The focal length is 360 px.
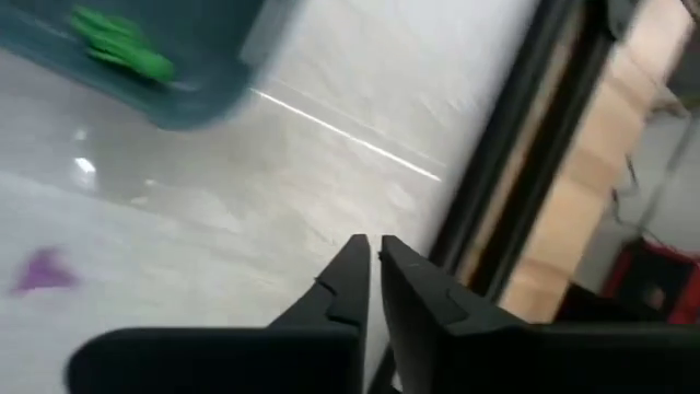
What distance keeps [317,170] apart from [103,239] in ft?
0.36

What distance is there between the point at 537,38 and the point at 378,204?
152 mm

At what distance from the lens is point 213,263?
0.629 feet

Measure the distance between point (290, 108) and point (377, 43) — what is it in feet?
0.21

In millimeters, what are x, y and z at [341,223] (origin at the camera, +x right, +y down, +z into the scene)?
(-4, 18, 218)

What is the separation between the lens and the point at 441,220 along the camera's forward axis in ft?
0.82

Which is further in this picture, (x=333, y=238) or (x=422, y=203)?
(x=422, y=203)

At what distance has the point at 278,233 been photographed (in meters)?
0.20

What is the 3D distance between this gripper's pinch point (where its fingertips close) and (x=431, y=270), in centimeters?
3.0

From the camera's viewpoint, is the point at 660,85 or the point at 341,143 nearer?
the point at 341,143

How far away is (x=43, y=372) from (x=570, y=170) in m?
0.36

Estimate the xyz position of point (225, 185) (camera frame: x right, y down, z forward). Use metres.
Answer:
(-0.064, -0.005, 0.185)

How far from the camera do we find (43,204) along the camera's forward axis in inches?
6.07

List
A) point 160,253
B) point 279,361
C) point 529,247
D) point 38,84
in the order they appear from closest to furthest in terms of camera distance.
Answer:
point 279,361, point 38,84, point 160,253, point 529,247

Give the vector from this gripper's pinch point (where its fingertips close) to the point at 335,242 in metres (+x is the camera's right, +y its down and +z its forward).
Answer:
(-0.019, 0.011, 0.110)

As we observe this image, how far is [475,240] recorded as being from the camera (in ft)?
0.83

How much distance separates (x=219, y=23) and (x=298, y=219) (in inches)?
4.20

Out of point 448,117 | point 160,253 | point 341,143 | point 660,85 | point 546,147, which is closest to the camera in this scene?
point 160,253

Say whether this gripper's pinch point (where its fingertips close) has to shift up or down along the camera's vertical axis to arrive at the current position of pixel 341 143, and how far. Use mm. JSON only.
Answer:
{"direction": "up", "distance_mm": 48}

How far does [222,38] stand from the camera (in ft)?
0.52

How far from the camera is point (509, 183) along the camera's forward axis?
0.26m

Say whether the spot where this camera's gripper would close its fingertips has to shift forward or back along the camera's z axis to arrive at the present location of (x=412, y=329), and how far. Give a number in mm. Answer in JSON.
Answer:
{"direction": "back", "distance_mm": 34}

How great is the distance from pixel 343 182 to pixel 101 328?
0.15 m

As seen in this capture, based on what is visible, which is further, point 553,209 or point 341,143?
point 553,209

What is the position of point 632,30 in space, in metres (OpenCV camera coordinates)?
(0.219, -0.126, 0.269)

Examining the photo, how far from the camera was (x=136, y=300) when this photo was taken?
18.0cm

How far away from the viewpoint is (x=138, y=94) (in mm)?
151
